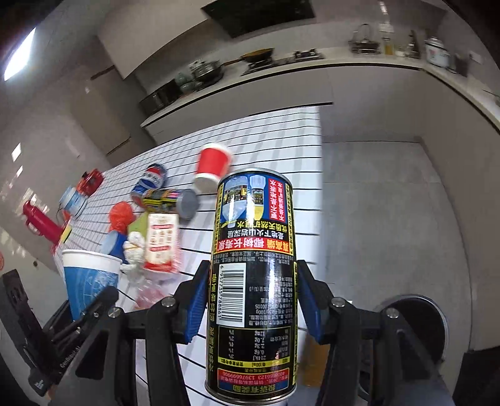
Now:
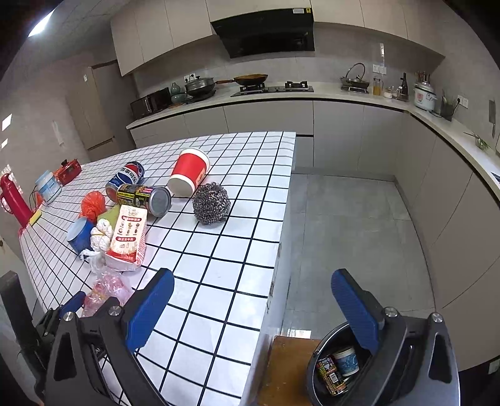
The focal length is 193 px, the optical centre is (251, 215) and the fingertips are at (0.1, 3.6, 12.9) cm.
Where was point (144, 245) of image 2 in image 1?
[179, 251]
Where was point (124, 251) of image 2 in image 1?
[160, 261]
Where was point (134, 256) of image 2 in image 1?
[170, 264]
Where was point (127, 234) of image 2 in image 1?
[160, 243]
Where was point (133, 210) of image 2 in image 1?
[163, 216]
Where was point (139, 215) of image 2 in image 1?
[169, 222]
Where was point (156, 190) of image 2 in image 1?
[182, 194]
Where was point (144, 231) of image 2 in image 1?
[177, 237]
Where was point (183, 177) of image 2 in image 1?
[207, 175]
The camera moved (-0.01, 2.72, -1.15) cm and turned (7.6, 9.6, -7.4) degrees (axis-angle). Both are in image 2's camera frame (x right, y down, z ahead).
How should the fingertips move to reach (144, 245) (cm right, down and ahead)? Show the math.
Same point in image 1: (179, 251)
Lens distortion: too large to triangulate
Estimated depth ~ 26.6 cm
Right of the camera ~ -16.8 cm
Down from the camera ~ 4.7 cm
From the fingertips = (right, down, depth) - fingertips = (-16.8, 4.7, 26.6) - (0.1, 3.6, 12.9) = (-16.9, 1.1, 13.7) cm
Would the fingertips close on that exact spot? no
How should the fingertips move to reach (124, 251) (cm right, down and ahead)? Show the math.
Same point in image 1: (160, 261)
Lens distortion: too large to triangulate
Estimated depth ~ 24.2 cm
Right of the camera ~ -19.3 cm
Down from the camera ~ 5.5 cm
From the fingertips = (right, down, depth) - fingertips = (-19.3, 5.5, 24.2) - (0.1, 3.6, 12.9) = (-19.4, 1.9, 11.3) cm
Would the fingertips close on that exact spot? no
